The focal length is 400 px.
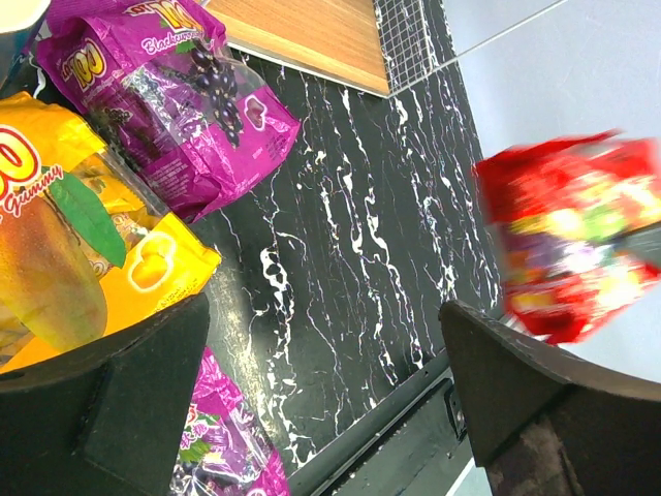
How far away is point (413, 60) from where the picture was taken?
0.550m

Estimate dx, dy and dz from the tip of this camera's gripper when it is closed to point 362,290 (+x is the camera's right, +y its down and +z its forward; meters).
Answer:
(0.036, 0.026, 0.316)

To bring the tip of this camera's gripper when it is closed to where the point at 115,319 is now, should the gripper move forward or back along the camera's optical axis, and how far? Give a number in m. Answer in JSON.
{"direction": "forward", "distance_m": 0.063}

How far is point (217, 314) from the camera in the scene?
1.092 feet

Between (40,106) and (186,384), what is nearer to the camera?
(186,384)

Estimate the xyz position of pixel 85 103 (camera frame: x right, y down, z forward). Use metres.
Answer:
(-0.163, -0.097, 0.262)

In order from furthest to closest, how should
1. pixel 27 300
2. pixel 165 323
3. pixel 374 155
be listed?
pixel 374 155, pixel 27 300, pixel 165 323

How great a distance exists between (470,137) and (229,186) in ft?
1.982

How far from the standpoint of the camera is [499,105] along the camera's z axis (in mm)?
789

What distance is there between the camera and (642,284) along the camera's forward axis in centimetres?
31.8

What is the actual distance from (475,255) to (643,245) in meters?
0.381

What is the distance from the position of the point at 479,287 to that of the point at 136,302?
58.4 cm

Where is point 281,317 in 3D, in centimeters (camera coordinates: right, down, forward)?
(-4.7, 6.2, 37.8)

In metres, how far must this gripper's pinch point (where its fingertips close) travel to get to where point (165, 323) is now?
0.060

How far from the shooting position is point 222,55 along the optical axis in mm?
314

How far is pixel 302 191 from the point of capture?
0.424m

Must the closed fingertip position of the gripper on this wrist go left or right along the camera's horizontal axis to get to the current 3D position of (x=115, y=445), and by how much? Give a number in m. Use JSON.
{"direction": "left", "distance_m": 0.042}

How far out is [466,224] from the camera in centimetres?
68.4

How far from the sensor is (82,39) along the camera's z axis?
9.34 inches

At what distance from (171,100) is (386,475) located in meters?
0.424

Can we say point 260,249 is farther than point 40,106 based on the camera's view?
Yes

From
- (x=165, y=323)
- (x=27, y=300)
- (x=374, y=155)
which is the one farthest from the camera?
(x=374, y=155)

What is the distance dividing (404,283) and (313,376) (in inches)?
7.57

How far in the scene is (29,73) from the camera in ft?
0.867

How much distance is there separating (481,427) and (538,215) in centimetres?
22.5

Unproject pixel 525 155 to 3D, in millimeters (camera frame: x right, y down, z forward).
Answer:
(145, -72, 301)
